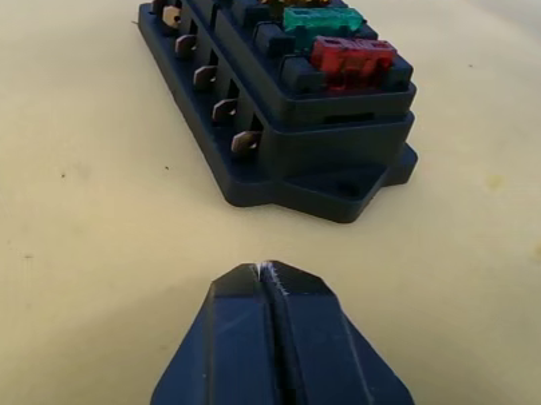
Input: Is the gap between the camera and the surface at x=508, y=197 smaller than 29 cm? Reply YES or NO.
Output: YES
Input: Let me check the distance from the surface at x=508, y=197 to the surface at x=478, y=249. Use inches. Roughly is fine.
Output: approximately 1 in
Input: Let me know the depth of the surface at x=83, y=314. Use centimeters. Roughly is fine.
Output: approximately 10 cm
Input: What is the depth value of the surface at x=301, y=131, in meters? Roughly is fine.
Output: approximately 0.12 m
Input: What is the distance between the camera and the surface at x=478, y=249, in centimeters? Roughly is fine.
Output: approximately 14 cm
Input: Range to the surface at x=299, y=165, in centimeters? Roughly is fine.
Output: approximately 12 cm
